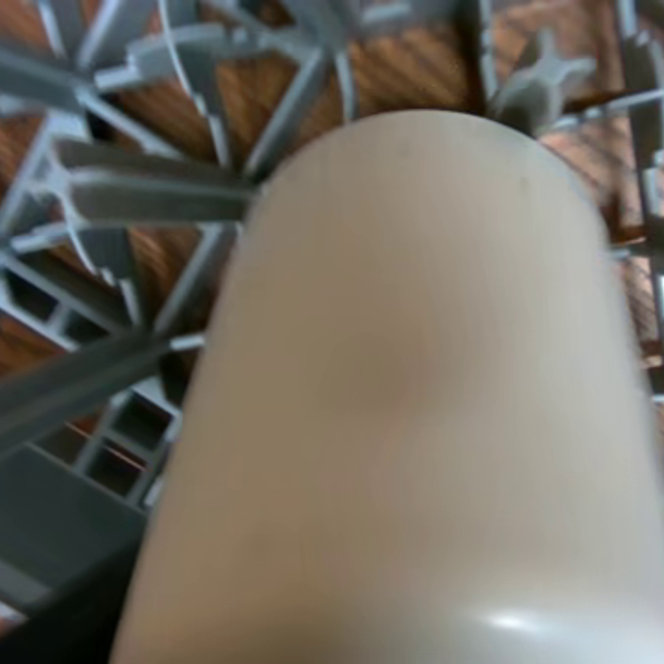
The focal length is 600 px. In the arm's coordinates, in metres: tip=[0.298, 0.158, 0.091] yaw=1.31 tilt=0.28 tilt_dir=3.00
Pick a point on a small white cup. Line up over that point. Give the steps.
Small white cup: at (419, 369)
Where the gripper would land: (427, 403)
Error right in the image ≈ 0.001 m
Error up in the image ≈ 0.033 m
Image right, in the arm's axes = (cos(yaw), sin(yaw)) = (cos(1.31), sin(1.31)) = (0.258, 0.966)
Image up, in the arm's axes = (-sin(yaw), cos(yaw)) = (-0.966, 0.258)
Move = error right * image right + error up * image up = 0.001 * (0.258, 0.966) + 0.033 * (-0.966, 0.258) = (-0.032, 0.009) m
Target = tip + move = (0.298, 0.158) + (-0.032, 0.009) = (0.266, 0.167) m
Length of the move = sqrt((-0.032)^2 + 0.009^2) = 0.033 m
Lined up already (within 0.02 m)? 0.033 >= 0.02, so no
